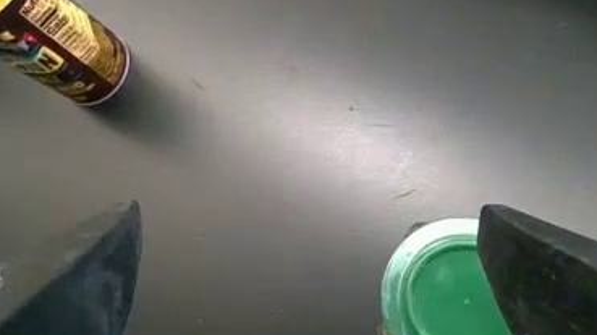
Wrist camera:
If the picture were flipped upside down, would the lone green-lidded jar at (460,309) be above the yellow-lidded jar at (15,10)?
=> Yes
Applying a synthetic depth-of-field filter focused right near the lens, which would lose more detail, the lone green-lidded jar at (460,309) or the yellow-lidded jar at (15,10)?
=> The yellow-lidded jar
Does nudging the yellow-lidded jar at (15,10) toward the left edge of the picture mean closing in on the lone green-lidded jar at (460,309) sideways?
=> No
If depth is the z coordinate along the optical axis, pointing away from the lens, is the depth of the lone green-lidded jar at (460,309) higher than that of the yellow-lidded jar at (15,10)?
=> No
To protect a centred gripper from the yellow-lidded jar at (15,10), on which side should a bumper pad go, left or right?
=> Left
